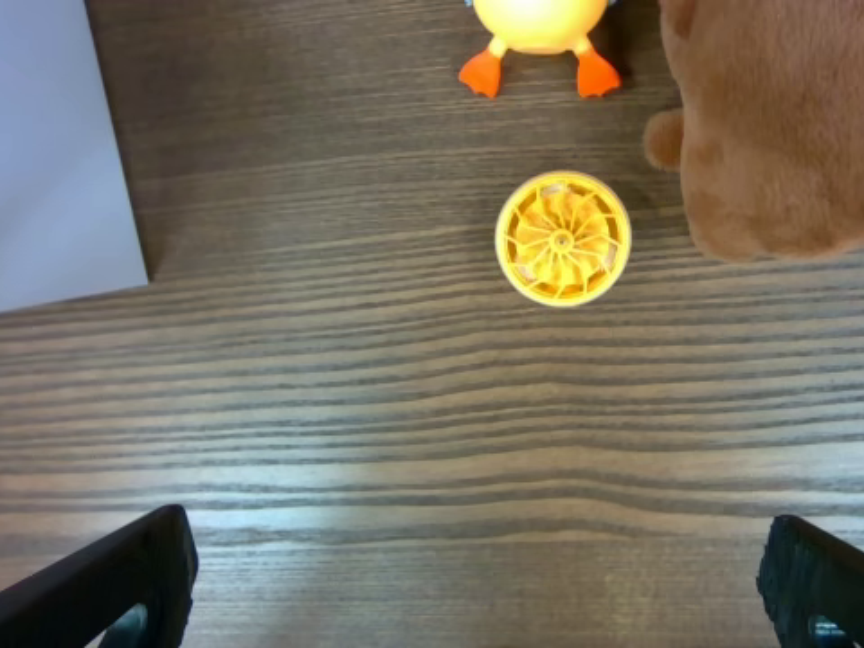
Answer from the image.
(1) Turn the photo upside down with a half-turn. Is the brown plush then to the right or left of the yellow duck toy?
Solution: left
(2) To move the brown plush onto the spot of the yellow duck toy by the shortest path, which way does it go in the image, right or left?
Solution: left
